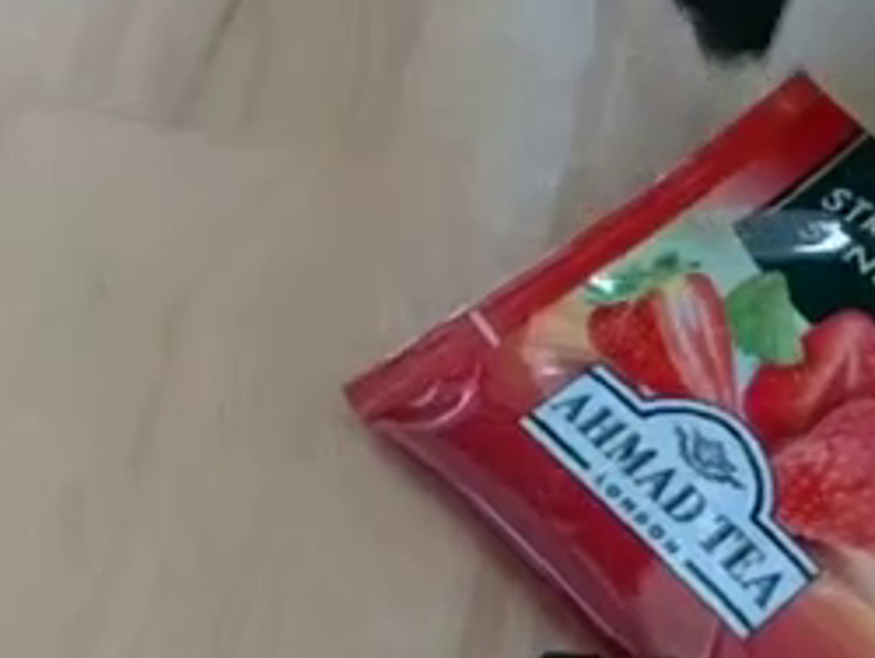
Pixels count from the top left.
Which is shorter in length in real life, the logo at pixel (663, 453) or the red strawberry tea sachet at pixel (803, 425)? The logo.
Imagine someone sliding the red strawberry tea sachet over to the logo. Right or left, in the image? Left.
